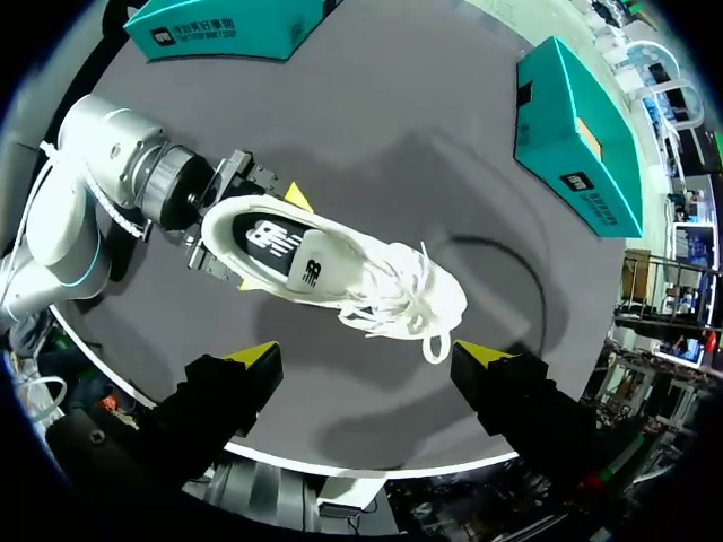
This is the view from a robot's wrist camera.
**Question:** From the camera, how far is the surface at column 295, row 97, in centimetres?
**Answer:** 26.5 cm

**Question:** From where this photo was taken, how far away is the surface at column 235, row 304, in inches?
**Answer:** 10.6 in

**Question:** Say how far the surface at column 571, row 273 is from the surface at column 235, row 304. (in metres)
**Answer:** 0.597 m

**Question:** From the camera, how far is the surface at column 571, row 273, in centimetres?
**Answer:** 36.1 cm

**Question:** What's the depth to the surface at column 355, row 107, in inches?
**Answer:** 11.0 in

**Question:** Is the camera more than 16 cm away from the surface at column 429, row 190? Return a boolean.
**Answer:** true

